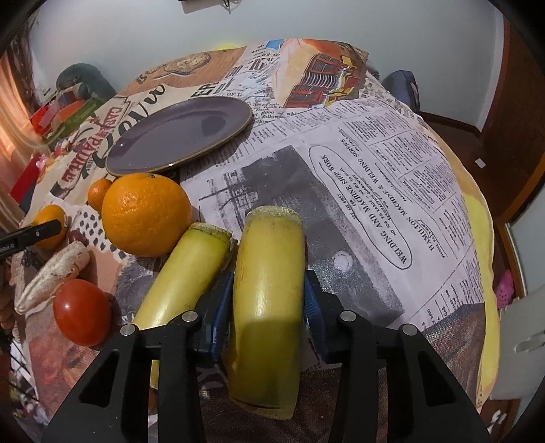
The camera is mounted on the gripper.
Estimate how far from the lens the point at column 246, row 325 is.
3.6 inches
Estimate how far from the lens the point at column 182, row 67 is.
16.0 inches
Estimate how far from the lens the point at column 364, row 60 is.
16.5 inches
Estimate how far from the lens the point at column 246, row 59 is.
15.3 inches
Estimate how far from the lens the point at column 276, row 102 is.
9.9 inches
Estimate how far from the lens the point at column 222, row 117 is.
9.4 inches
